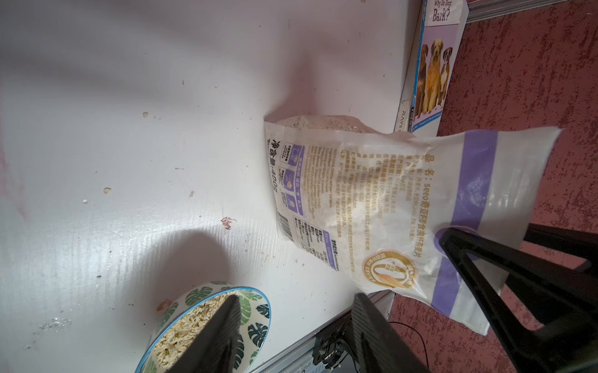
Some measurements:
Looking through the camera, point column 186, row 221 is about 19.9 centimeters away.
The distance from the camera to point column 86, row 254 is 15.6 centimeters.
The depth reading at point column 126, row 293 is 18.0 centimeters.
